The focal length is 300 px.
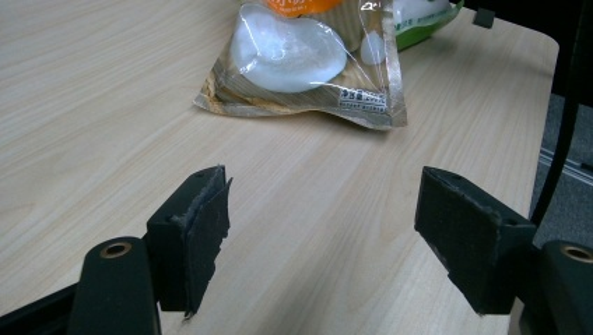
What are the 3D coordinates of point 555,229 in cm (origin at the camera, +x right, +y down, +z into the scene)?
(79.1, 19.1, 91.0)

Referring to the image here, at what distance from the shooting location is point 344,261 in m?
0.158

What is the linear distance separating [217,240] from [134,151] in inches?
5.26

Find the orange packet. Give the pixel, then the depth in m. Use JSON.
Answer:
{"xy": [308, 56], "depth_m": 0.217}

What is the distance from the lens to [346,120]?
226 millimetres

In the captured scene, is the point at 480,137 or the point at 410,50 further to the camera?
the point at 410,50

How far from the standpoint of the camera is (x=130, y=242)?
0.222 ft

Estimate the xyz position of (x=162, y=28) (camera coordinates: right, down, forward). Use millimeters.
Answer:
(-124, -130, 282)

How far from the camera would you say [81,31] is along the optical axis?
0.878 feet

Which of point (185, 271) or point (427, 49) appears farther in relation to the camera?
point (427, 49)

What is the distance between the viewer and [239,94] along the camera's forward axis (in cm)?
21.5

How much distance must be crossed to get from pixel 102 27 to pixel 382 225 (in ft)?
0.971

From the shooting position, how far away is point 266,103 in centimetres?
21.5

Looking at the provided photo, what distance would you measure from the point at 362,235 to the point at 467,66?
222mm

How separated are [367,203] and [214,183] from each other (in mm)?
116

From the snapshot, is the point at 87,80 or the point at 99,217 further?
the point at 87,80

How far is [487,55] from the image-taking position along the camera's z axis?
305 mm

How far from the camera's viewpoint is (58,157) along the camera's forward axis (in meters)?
0.184
